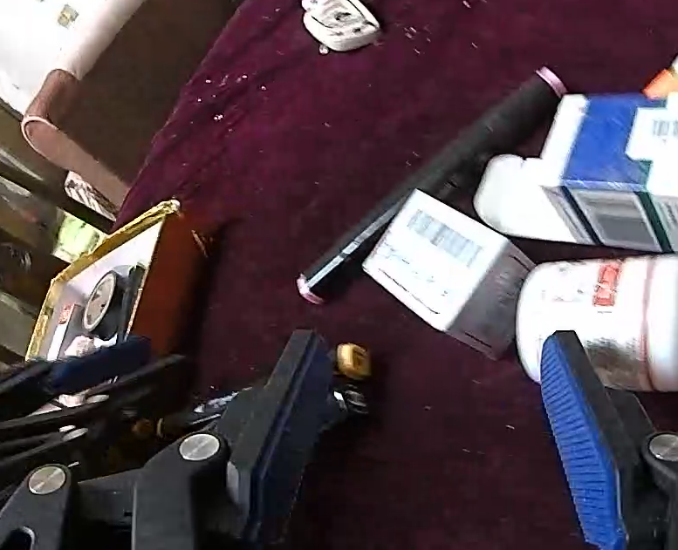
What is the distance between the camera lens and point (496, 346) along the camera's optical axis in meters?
0.165

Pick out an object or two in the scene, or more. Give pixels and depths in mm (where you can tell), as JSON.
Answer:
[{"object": "dark pen", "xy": [424, 179]}, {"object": "blue-and-white carton", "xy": [677, 179], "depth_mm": 114}, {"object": "white pill bottle", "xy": [642, 318], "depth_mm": 109}, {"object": "small white box", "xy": [450, 266], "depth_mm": 160}]

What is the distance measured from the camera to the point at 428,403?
185 mm

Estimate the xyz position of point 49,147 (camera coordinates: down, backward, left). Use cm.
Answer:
(-32.1, -131.6, 82.2)

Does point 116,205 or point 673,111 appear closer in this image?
point 673,111

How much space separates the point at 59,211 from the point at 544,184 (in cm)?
333.7

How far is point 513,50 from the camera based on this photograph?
238 millimetres

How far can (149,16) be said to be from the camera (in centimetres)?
143.4

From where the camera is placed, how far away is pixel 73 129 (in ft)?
4.208

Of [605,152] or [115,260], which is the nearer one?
[605,152]

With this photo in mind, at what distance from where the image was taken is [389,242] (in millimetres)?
184

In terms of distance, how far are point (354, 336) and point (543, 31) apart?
0.560 feet

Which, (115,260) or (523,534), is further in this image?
(115,260)

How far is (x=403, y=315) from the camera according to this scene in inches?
8.38

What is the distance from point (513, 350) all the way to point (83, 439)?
0.154m

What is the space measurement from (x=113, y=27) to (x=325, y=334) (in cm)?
148.4

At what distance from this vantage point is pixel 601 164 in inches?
5.22

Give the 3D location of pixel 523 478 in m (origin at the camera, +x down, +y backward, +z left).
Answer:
(0.063, -0.147, -0.053)
